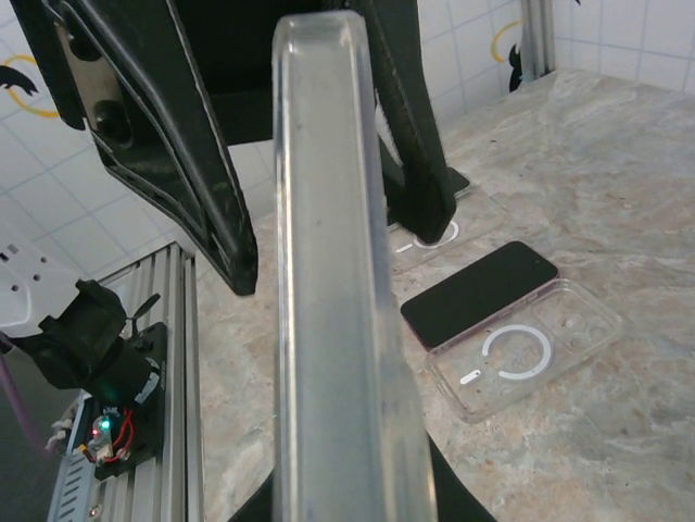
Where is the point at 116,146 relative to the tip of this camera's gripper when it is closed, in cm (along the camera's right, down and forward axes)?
(-6.5, -6.6, 1.8)

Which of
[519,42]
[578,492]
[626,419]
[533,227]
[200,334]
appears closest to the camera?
[578,492]

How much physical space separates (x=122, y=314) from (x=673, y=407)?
48.5cm

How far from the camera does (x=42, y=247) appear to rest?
673 mm

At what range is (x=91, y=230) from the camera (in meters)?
0.684

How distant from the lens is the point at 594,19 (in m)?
0.640

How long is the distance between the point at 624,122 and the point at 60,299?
0.678 m

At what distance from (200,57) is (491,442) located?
0.310 metres

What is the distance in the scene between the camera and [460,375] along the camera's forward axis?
36.3cm

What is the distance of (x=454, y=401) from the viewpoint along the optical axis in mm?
347

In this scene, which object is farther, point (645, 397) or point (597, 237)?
point (597, 237)

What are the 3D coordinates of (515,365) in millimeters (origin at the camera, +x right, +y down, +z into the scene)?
(136, 86, 352)

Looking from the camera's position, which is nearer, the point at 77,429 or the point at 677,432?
the point at 677,432

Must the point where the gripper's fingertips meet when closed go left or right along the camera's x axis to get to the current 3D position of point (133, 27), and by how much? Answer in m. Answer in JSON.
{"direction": "left", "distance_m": 0.041}

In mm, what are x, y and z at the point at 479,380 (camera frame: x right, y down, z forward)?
(107, 99, 354)

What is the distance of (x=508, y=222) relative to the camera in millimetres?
483

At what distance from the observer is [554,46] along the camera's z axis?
29.15 inches

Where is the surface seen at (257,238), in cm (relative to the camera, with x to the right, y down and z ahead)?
(-14.4, -3.5, 65.6)

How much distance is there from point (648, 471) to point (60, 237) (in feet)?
2.593

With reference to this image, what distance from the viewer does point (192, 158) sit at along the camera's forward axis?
7.1 centimetres

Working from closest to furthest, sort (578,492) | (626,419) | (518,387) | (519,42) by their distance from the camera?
(578,492) < (626,419) < (518,387) < (519,42)

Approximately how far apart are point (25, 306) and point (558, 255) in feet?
1.612

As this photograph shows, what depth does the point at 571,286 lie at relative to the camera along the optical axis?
1.275ft

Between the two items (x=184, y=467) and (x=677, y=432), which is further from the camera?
(x=184, y=467)

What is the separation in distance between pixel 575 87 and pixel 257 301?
0.583m

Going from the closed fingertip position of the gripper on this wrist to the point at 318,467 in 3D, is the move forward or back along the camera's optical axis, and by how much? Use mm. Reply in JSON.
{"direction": "back", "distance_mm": 49}

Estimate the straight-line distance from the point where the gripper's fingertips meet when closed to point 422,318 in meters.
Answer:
0.327
